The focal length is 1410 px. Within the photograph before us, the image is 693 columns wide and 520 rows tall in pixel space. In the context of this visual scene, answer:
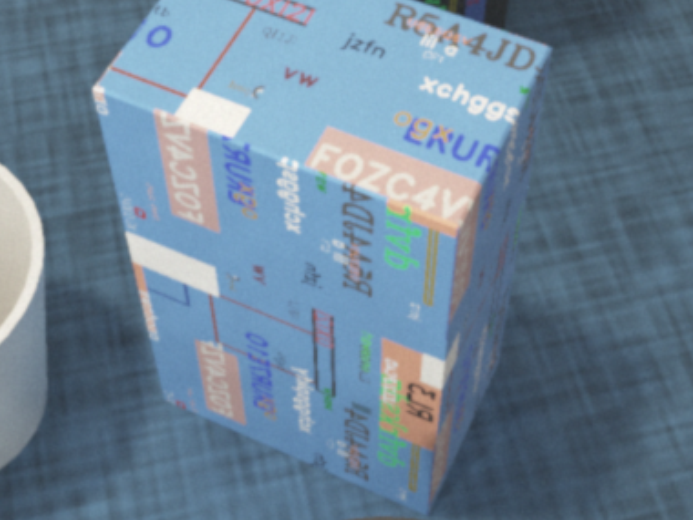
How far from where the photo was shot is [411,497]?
1.436ft

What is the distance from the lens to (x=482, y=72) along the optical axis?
13.12 inches

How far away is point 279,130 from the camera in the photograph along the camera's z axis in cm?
32.4

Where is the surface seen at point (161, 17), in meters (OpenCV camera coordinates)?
(-0.046, -0.060, 0.343)

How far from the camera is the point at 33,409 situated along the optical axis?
1.463ft

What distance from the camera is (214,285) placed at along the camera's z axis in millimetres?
384

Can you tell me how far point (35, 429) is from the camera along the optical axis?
46.0cm

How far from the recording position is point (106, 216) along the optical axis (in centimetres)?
50.6

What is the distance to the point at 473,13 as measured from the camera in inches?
20.28

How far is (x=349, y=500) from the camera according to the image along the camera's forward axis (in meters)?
0.45
